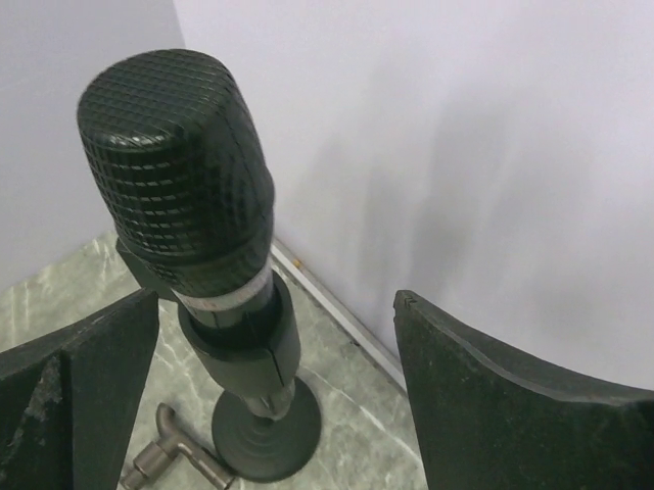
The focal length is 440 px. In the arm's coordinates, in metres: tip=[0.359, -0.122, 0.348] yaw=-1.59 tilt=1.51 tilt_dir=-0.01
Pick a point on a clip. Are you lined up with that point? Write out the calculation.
Clip: at (243, 342)
Going straight down, the gripper lands at: (274, 298)
Offset right in the image ≈ -0.013 m
Offset up in the image ≈ -0.008 m
Image right, in the arm's axes = (cos(yaw), sin(yaw)) = (cos(-1.59), sin(-1.59)) = (-0.019, -1.000)
Image up, in the arm's axes = (-sin(yaw), cos(yaw)) = (1.000, -0.019)
Move = offset right · image right + offset up · image up = -0.013 · (-0.019, -1.000) + (-0.008) · (1.000, -0.019) = (-0.008, 0.013) m
Goal = tip + move = (0.359, -0.122) + (-0.008, 0.013) = (0.351, -0.109) m
Distance to move = √((-0.008)² + 0.013²) = 0.015 m
Lined up (within 0.02 m)? 0.015 < 0.02, so yes
